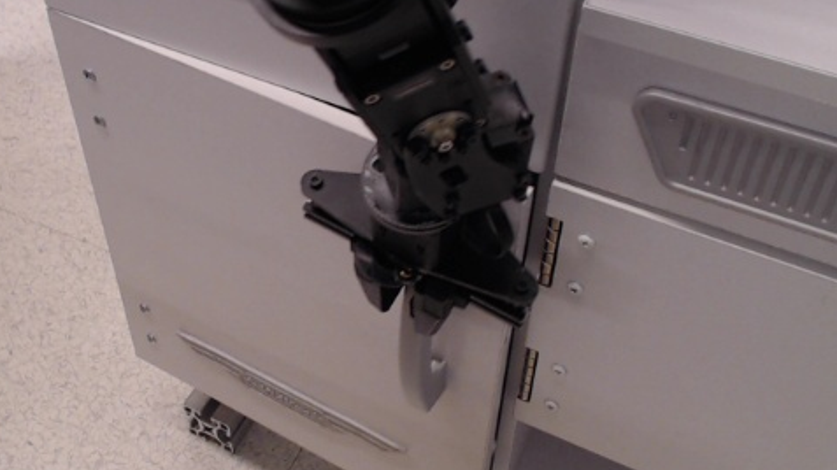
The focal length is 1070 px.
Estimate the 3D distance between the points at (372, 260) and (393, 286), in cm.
4.5
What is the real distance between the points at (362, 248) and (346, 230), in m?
0.012
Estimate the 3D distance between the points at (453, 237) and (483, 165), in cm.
8.7
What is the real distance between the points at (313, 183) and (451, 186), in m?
0.101
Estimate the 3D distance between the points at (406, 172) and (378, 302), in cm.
13.6
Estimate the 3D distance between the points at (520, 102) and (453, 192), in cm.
3.8
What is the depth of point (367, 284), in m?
0.450
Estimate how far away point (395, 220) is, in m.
0.369
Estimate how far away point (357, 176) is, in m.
0.429
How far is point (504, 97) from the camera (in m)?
0.350
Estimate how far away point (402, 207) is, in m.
0.363
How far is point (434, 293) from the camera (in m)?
0.421
